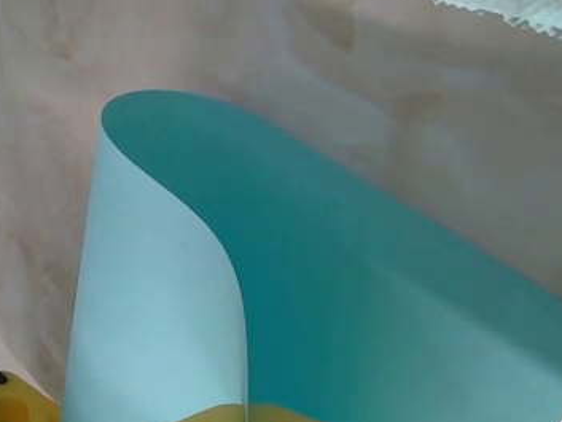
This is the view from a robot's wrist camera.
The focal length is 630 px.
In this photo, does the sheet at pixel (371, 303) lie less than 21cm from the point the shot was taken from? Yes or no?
yes

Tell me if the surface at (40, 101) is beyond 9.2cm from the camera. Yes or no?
yes

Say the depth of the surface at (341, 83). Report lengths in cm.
10.9cm

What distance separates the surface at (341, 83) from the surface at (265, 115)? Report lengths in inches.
0.7in

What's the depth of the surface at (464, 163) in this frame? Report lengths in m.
0.098m

